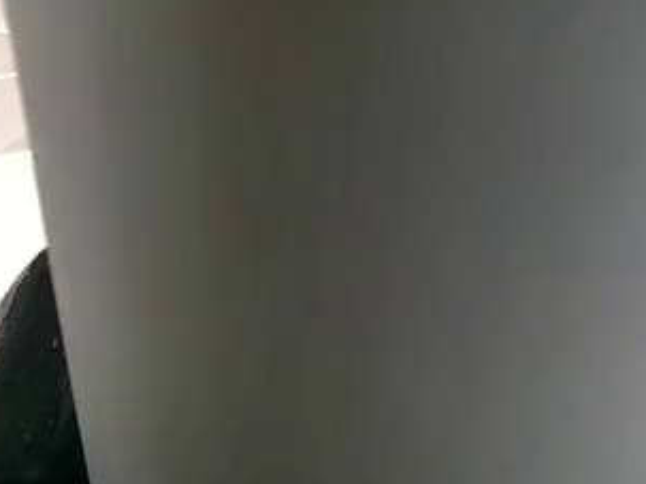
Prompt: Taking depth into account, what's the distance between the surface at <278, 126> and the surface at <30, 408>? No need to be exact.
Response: About 3 centimetres

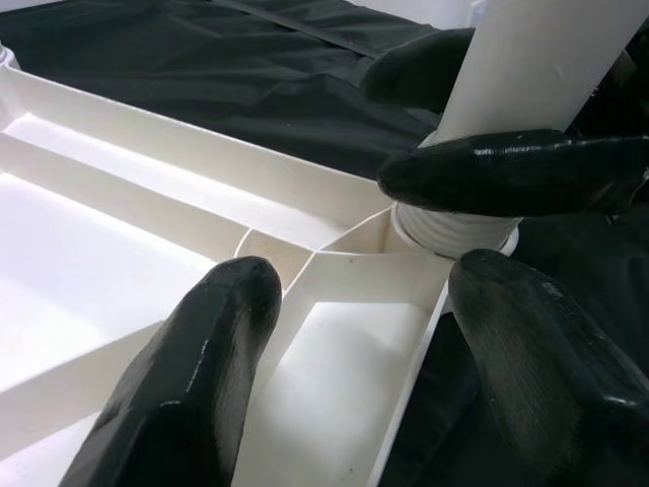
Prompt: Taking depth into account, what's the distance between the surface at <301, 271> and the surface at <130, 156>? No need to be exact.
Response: About 17 centimetres

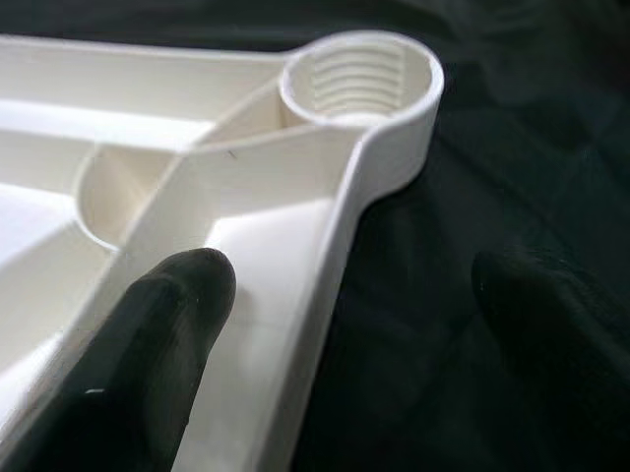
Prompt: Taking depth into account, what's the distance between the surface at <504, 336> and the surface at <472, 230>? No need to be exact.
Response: About 8 centimetres

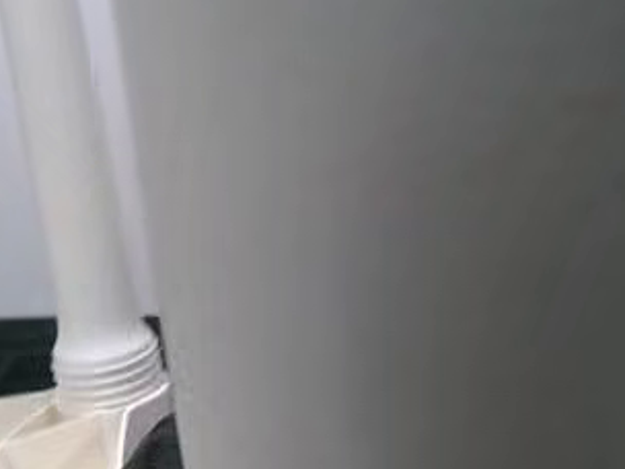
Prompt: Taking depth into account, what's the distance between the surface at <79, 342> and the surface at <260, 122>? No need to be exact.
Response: About 36 centimetres

